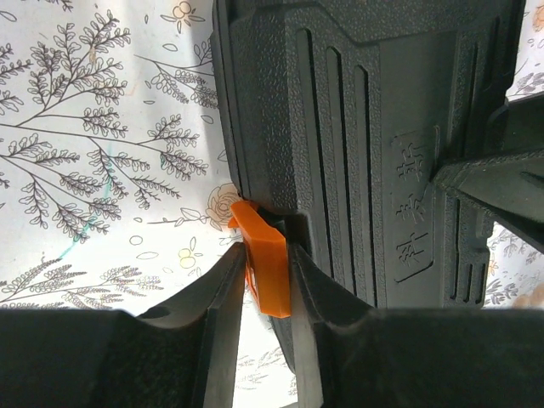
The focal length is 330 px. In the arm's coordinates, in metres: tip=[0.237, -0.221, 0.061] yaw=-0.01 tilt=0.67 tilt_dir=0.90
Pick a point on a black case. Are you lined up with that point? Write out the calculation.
Black case: at (348, 97)
Where the gripper would land if lowered straight down: (228, 212)
Offset right in the image: about 0.028 m
Offset up in the image: about 0.066 m
Image right, in the arm's axes = (cos(yaw), sin(yaw)) = (cos(-0.01), sin(-0.01)) = (1.000, -0.010)
Image up, in the arm's axes = (-sin(yaw), cos(yaw)) = (0.010, 1.000)
Move = offset right * image right + offset up * image up = 0.028 * (1.000, -0.010) + 0.066 * (0.010, 1.000) = (0.029, 0.066) m
New position = tip + move = (0.237, -0.221) + (0.029, 0.066) = (0.266, -0.155) m
Distance to move = sqrt(0.029^2 + 0.066^2) = 0.072 m
Lined up (within 0.02 m)? 0.072 >= 0.02, so no
